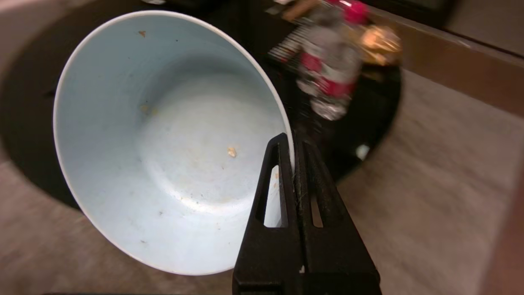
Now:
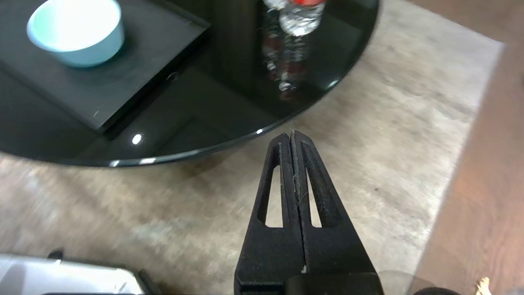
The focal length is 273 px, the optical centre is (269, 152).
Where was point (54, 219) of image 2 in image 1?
[89, 267]
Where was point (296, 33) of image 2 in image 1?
[327, 117]
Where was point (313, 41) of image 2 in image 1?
[341, 124]
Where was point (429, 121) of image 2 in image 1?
[459, 196]
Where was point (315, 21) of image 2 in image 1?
[344, 109]
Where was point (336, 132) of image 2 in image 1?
[362, 202]
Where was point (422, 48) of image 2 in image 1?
[449, 124]
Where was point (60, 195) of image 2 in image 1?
[98, 244]
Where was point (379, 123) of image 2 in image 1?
[407, 196]
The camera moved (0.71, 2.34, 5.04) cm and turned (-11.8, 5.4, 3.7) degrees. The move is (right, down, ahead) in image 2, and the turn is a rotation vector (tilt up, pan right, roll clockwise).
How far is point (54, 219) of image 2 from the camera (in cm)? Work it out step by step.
In image 1: (89, 267)
Lens distortion: small
Without the rotation = (89, 267) rotated by (11.8, -5.4, -3.7) degrees = (70, 222)
Disparity in x = 70 - 54 = 16 px
Pixels from centre = 70 - 269 = -199 px
Depth = (focal length × move right - pixels from centre × move ahead) / disparity = (273 × 0.71 - (-199) × 5.04) / 16 = (193.83 - (-1002.96)) / 16 = 1196.79 / 16 = 74.8 cm
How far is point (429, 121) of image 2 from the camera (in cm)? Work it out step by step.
In image 1: (459, 196)
Lens distortion: small
Without the rotation = (459, 196) rotated by (11.8, -5.4, -3.7) degrees = (422, 128)
Disparity in x = 422 - 429 = -7 px, too small to triangulate
Depth ≈ 96.8 cm
